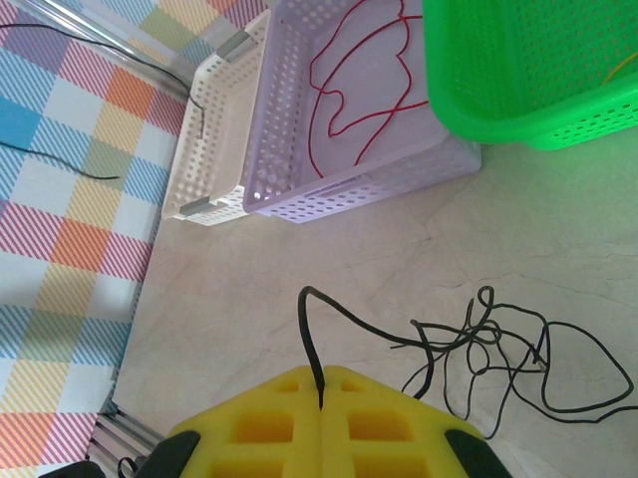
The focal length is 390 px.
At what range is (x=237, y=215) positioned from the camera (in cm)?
59.2

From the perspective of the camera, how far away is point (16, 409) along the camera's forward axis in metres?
0.665

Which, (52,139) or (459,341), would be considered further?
(52,139)

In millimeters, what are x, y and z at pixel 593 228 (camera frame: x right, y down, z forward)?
(198, -8, 275)

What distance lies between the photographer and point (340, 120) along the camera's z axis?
19.61 inches

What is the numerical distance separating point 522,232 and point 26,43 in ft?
2.901

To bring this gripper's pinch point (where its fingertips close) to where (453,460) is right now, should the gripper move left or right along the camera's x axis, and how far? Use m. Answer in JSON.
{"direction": "right", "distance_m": 0.019}

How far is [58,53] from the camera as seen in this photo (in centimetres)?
75.5

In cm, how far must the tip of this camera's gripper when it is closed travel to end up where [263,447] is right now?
3.4

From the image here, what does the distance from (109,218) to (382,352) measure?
2.182 ft

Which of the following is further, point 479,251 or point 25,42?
point 25,42

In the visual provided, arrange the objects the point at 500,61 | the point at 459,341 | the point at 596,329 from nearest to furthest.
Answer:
the point at 596,329 < the point at 459,341 < the point at 500,61

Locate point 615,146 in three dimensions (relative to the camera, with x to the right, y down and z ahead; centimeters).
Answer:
(21.8, -6.8, 28.0)

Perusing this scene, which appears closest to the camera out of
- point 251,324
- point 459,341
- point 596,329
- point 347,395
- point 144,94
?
point 347,395

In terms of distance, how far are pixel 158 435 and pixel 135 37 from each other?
75.9cm

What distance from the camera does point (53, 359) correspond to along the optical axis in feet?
2.321

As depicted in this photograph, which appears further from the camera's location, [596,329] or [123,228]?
[123,228]

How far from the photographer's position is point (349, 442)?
61 millimetres

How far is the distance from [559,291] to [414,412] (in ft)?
0.860

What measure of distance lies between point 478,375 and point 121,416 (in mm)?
660

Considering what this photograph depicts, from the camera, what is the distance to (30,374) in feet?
2.234

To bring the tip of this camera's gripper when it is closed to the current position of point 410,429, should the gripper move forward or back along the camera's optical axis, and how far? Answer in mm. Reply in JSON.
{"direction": "back", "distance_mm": 27}

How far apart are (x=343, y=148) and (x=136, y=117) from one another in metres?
0.592

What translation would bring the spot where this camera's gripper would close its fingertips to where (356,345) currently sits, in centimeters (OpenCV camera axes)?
(4.0, 6.8, 29.3)

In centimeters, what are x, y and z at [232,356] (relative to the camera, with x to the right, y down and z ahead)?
(-10.8, 15.3, 51.7)

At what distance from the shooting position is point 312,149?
0.519 m

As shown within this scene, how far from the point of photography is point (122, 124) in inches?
32.70
